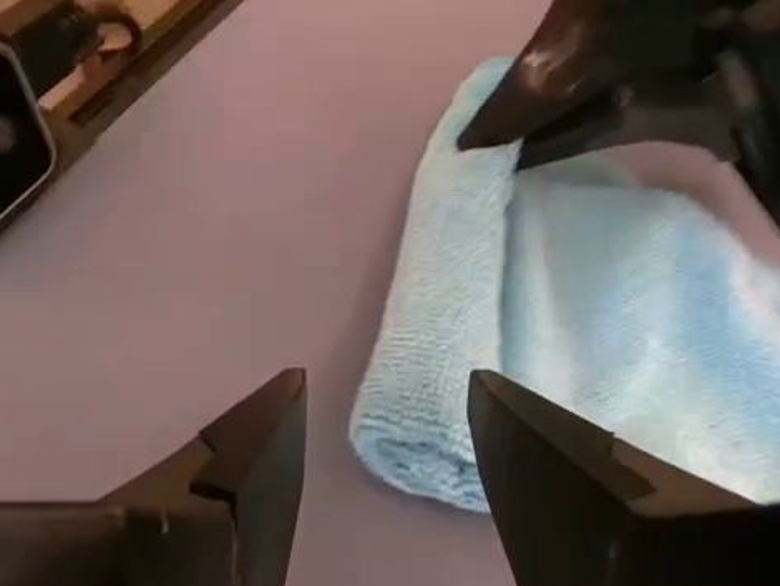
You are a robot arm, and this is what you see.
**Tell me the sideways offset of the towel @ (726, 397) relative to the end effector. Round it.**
0.13 m to the right or so.

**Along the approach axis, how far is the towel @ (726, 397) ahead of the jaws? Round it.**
Looks like 0.08 m.

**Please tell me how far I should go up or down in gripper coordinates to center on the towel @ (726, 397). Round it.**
It's 0.05 m down in the gripper's frame.

